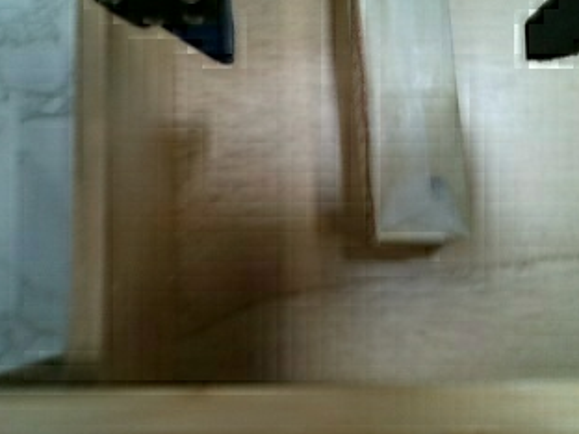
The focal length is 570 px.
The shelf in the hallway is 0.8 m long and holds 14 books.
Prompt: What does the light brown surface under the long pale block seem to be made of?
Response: It seems to be made of wood.

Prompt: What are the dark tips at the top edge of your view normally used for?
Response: Gripping and holding things.

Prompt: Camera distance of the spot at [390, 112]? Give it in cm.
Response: 19.3 cm.

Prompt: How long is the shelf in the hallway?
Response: 0.8 m

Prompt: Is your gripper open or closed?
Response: It's open.

